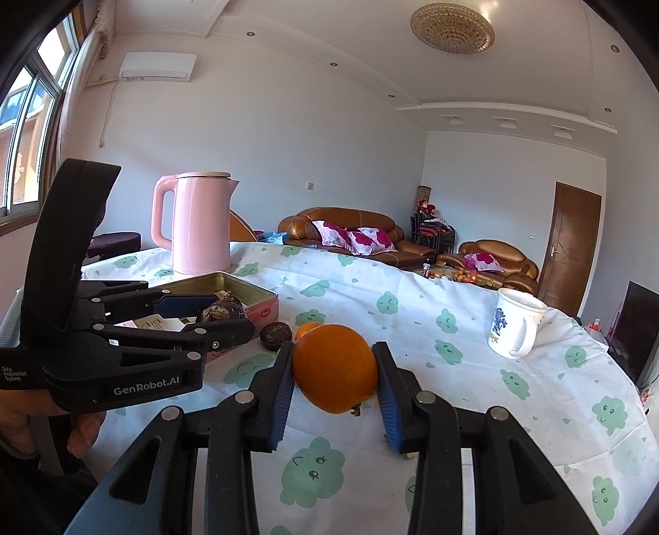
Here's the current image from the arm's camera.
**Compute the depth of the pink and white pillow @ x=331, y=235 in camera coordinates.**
It's 260.5 cm away.

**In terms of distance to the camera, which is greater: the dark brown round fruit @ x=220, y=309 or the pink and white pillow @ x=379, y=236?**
The pink and white pillow is the farther one.

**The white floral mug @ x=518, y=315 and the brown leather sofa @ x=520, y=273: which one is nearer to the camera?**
That would be the white floral mug.

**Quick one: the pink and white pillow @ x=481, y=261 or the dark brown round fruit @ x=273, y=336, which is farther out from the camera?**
The pink and white pillow sits farther back.

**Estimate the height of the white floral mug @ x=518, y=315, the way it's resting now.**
It stands 9.1 cm high.

